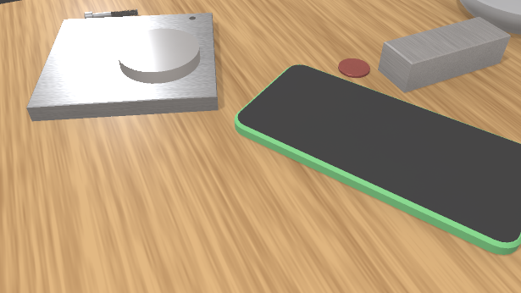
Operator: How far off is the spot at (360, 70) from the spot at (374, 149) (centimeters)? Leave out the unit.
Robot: 8.4
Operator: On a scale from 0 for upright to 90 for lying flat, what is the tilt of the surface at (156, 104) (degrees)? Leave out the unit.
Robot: 1
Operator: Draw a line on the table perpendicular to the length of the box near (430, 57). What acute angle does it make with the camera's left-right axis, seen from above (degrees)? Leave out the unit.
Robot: 64
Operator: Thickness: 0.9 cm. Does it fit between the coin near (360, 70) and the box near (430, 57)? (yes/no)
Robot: No
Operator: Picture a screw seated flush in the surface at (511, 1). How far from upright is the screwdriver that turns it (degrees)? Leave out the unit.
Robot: 0
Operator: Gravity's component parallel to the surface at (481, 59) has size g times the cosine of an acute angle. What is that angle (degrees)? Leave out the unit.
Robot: 0
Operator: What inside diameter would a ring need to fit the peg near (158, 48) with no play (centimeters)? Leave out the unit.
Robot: 5.3
